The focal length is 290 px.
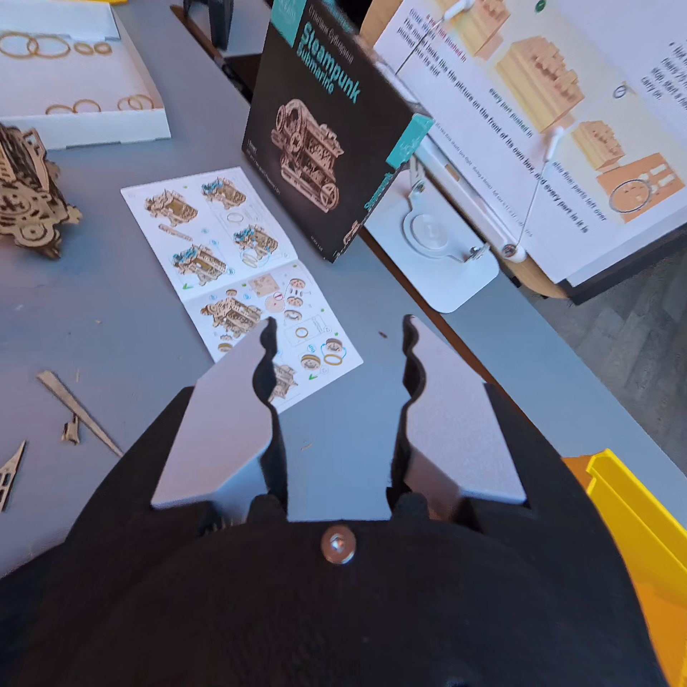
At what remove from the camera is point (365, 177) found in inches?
10.98

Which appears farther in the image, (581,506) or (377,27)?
(377,27)

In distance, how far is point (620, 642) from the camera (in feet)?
0.140

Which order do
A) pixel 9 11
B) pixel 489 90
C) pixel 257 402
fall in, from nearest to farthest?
pixel 257 402
pixel 489 90
pixel 9 11

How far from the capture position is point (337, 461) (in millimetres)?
293

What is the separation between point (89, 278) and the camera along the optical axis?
28.4 cm

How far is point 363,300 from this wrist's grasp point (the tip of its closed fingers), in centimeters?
21.9

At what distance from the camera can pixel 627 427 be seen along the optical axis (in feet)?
1.392

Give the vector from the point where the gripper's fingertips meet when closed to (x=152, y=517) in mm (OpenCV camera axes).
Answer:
(-37, 48, -95)

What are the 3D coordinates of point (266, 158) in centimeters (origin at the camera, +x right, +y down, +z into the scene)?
(-9.5, -22.9, 35.6)

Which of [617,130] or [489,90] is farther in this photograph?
[489,90]

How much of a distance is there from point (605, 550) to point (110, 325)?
0.355m

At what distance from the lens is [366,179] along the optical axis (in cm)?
28.0

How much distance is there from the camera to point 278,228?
360mm

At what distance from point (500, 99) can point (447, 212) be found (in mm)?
226

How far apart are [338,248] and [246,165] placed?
18.3cm

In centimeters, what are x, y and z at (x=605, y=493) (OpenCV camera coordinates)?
(26.2, 14.9, 28.7)

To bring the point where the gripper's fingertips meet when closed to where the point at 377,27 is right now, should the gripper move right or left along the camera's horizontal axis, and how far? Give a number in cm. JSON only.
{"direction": "right", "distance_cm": 3.4}

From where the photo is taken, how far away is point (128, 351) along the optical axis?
272mm

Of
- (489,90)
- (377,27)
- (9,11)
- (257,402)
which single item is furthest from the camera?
(9,11)

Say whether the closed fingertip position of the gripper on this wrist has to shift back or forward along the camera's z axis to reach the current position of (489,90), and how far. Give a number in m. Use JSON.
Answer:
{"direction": "forward", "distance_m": 0.090}

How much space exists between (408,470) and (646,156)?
0.292 m

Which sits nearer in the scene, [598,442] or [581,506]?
[581,506]

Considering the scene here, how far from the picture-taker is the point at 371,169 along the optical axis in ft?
0.893

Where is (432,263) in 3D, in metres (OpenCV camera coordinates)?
(0.130, -0.117, 0.420)

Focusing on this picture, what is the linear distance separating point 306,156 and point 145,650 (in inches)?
14.52

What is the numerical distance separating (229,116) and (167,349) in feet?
1.147
